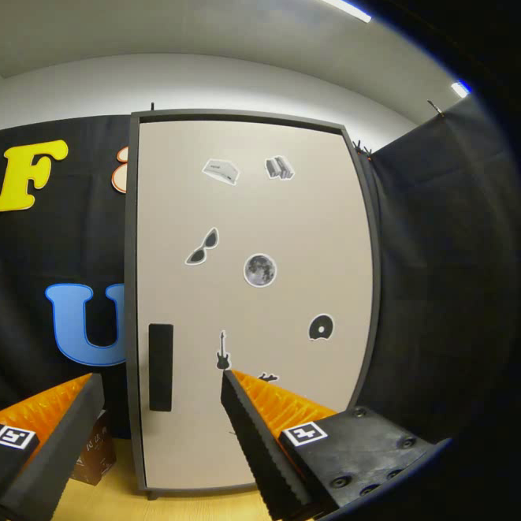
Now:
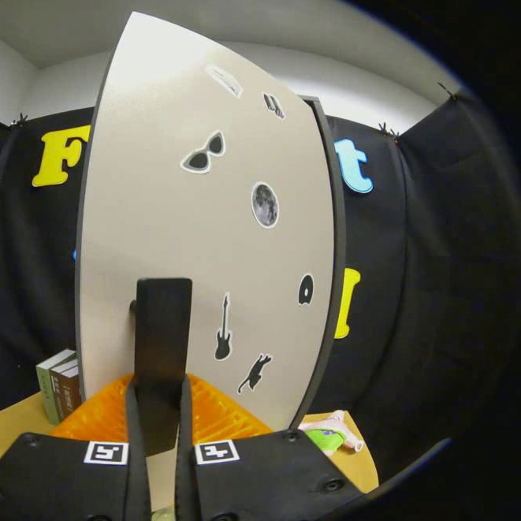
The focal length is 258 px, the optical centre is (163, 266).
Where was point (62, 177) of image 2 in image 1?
[28, 201]
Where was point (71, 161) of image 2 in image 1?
[39, 182]
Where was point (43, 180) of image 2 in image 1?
[6, 205]
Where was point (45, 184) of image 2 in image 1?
[8, 208]
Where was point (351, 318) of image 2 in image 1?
hidden
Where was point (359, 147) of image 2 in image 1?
hidden
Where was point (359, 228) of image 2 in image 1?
hidden
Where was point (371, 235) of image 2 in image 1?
hidden
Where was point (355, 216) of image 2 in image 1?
hidden
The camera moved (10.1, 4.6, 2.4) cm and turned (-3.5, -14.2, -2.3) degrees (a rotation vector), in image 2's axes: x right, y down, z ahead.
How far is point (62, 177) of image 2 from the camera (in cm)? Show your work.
In image 1: (28, 201)
Lens distortion: too large to triangulate
Estimated depth ≈ 87.0 cm
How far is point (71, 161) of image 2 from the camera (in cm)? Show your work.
In image 1: (39, 182)
Lens distortion: too large to triangulate
Estimated depth ≈ 86.1 cm
